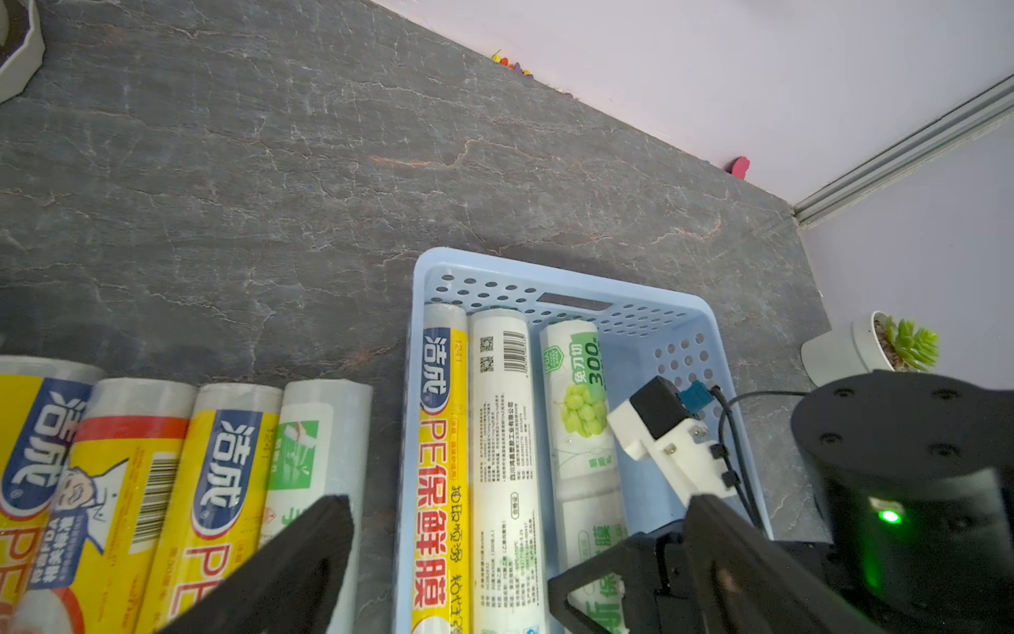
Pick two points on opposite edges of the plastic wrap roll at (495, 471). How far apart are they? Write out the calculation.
Physical span ≈ 4.2 cm
Endpoints: (472, 472), (537, 470)
Span in pixels = √((537 - 472)² + (472 - 470)²) = 65 px
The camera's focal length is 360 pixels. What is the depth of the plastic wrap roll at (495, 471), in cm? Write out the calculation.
Depth = focal length × physical span / span in pixels = 360 × 4.2 / 65 = 23.3 cm
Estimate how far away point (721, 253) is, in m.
0.504
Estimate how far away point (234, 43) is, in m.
0.295
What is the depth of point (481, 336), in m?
0.254
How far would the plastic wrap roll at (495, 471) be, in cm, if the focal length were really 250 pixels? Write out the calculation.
Depth = focal length × physical span / span in pixels = 250 × 4.2 / 65 = 16.2 cm
